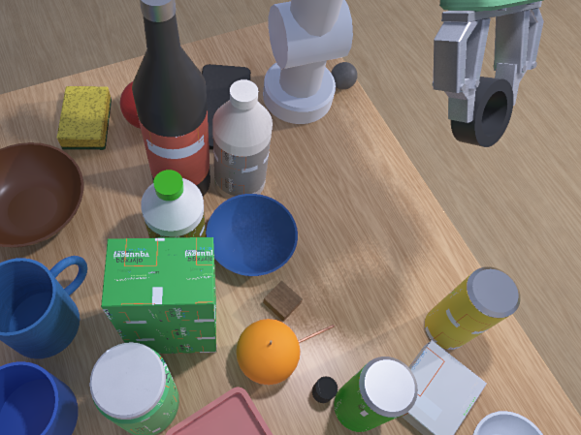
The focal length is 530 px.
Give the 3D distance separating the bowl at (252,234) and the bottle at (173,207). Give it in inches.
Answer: 5.9
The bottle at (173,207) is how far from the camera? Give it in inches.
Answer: 21.7
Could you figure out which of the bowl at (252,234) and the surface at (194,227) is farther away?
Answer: bowl at (252,234)
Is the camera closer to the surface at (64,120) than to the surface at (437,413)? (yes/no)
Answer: no
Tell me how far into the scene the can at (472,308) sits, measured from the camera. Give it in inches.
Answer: 21.0
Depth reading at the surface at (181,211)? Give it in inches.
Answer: 21.9
